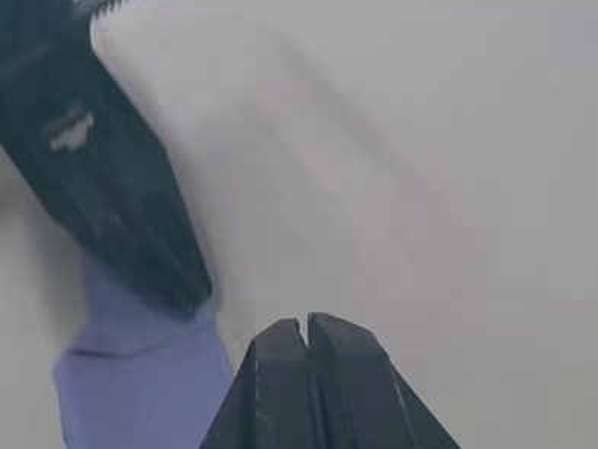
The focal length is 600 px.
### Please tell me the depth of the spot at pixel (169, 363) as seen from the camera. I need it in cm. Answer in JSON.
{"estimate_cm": 15.3}

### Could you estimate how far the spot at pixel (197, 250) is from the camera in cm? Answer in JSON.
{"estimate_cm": 15.7}

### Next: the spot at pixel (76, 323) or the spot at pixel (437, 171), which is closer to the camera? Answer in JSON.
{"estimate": "spot at pixel (76, 323)"}

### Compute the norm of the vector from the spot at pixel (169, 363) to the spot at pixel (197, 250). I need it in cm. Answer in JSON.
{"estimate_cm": 3.1}

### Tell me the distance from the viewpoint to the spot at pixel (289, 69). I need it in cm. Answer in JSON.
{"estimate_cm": 23.6}

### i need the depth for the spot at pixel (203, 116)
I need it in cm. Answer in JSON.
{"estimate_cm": 22.1}

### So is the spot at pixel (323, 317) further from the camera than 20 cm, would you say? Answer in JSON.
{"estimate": false}

